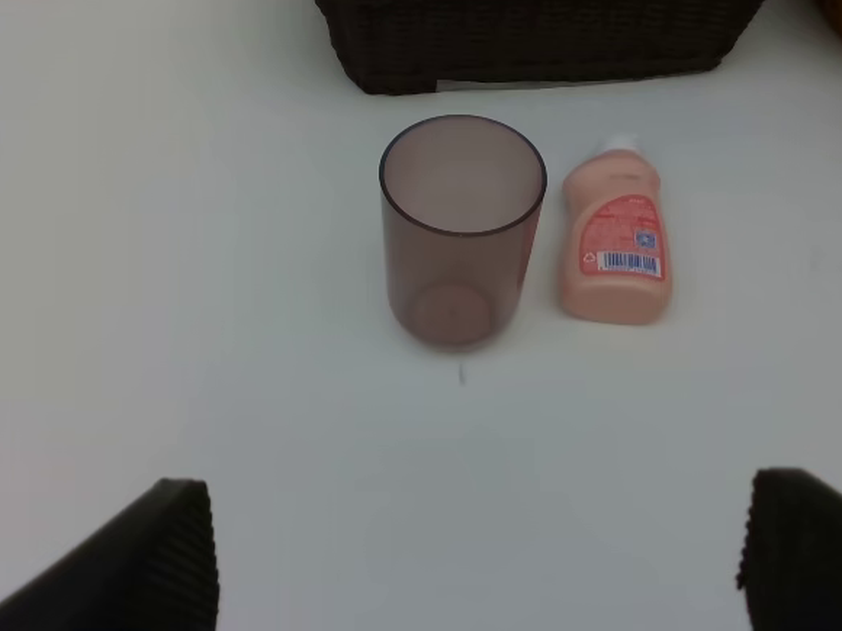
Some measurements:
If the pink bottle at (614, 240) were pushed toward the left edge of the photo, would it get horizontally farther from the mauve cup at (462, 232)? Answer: no
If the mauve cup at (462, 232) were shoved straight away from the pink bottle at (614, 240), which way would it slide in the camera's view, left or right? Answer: left
